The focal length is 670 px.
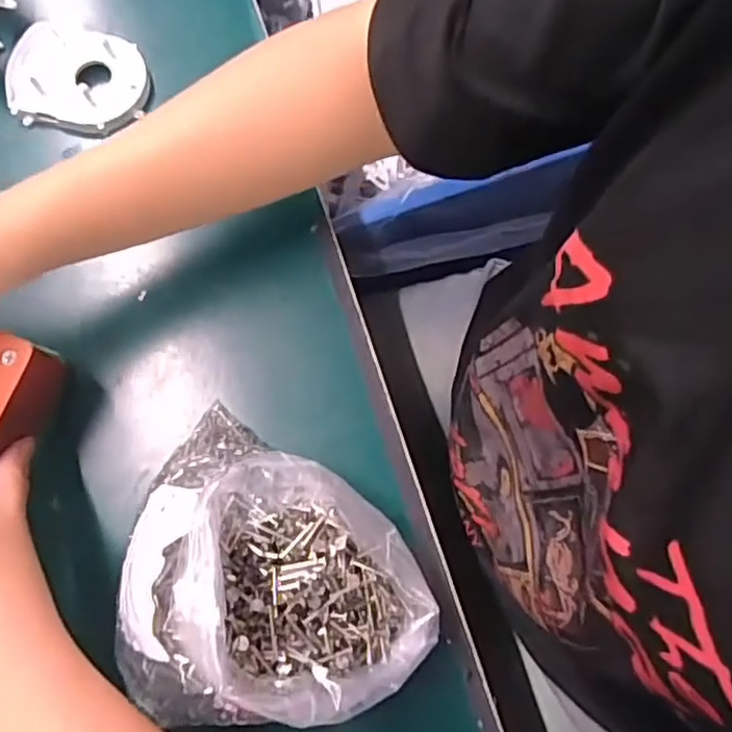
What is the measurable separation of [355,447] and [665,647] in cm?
17.6

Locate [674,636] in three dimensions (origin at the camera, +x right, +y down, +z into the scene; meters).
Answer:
(0.096, 0.085, 0.225)

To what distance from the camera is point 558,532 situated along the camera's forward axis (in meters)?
0.34

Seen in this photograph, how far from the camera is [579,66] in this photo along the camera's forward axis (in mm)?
270

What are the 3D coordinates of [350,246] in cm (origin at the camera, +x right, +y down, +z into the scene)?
(-1.4, -10.3, 57.1)

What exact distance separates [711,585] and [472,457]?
22.2 centimetres

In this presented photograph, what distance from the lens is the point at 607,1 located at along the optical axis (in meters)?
0.25

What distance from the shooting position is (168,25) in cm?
41.3

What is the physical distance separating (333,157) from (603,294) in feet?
0.53

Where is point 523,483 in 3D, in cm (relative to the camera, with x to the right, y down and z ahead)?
(8.5, 6.4, 38.1)

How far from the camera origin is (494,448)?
414 millimetres

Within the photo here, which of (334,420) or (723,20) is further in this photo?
(334,420)

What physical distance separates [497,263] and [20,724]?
0.48m

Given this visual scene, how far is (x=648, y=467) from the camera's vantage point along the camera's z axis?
238mm

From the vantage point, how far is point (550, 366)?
29.4 cm

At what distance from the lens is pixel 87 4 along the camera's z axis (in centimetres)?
41.1

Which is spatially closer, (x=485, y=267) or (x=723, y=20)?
(x=723, y=20)

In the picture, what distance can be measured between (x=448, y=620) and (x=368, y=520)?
8.7cm

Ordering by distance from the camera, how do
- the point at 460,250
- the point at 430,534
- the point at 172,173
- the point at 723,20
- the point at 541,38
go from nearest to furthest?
the point at 723,20 < the point at 541,38 < the point at 172,173 < the point at 430,534 < the point at 460,250

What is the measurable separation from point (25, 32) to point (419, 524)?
0.38m

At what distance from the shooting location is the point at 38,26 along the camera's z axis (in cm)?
39.8

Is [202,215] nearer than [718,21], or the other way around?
[718,21]

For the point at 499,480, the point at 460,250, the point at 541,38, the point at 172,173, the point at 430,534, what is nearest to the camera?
the point at 541,38
